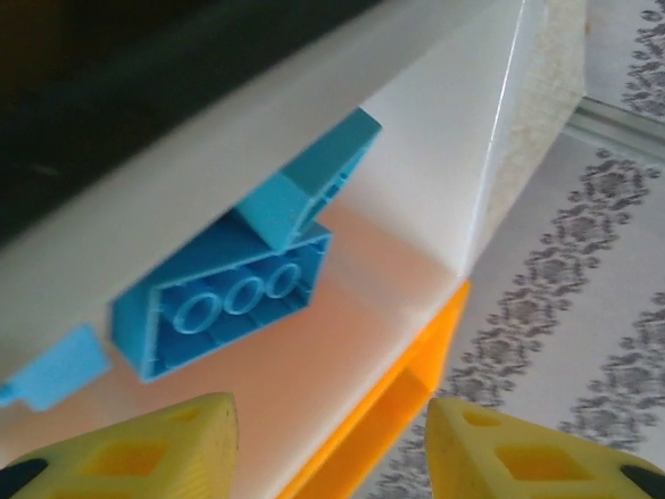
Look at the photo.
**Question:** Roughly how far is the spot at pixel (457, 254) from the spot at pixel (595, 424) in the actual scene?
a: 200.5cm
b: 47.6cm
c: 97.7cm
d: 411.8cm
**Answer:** b

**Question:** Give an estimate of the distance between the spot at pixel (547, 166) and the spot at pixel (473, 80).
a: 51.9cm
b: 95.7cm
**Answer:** a

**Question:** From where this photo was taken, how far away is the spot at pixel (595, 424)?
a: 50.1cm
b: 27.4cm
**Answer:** a

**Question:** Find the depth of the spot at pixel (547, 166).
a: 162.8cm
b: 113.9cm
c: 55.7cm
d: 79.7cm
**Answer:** c

